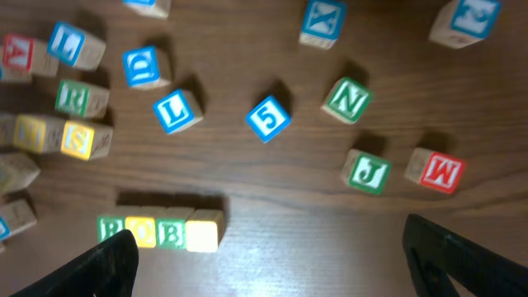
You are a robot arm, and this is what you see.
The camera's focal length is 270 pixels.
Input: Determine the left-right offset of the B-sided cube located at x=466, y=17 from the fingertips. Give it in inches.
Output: Right: 6.4 in.
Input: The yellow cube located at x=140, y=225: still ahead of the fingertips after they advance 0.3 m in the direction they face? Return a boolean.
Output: False
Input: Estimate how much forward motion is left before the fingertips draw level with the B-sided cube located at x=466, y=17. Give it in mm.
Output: 164 mm.
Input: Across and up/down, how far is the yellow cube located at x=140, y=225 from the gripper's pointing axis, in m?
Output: Left: 0.118 m, down: 0.106 m.
